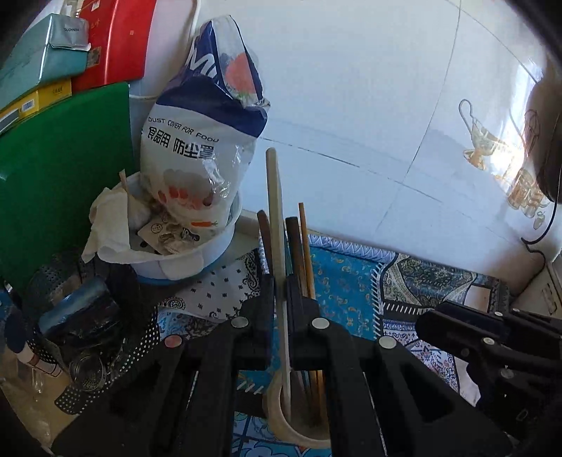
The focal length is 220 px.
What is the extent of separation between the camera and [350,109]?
227 millimetres

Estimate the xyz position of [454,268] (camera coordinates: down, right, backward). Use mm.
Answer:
(82, 343, -320)

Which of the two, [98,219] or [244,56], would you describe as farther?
[98,219]

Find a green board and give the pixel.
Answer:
[63, 175]

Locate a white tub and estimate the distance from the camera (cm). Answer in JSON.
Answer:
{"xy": [211, 256], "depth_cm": 23.5}

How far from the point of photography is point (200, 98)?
15.3cm

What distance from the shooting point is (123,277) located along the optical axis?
186 mm

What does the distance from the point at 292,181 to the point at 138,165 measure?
25.5cm

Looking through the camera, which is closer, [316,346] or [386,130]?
[316,346]

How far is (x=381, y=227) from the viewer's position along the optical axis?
31.9cm

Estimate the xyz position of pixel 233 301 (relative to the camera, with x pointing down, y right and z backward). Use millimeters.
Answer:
(98, -63, -265)

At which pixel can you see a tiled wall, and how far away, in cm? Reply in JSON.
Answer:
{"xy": [352, 87], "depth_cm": 20.9}

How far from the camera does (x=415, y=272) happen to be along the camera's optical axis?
1.101ft

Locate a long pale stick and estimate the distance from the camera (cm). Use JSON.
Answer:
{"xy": [274, 196], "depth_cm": 11.6}

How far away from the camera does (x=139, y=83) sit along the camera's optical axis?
0.771 feet

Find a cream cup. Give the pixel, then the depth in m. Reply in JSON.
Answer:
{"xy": [272, 404], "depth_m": 0.120}

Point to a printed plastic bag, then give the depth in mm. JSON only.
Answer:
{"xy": [204, 140], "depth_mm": 177}

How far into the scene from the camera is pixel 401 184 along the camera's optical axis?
0.268 m

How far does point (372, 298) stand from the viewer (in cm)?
32.2

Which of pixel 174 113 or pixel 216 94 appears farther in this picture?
pixel 174 113

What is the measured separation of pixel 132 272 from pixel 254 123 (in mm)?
197

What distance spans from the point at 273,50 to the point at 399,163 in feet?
0.716

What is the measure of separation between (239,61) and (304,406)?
297mm
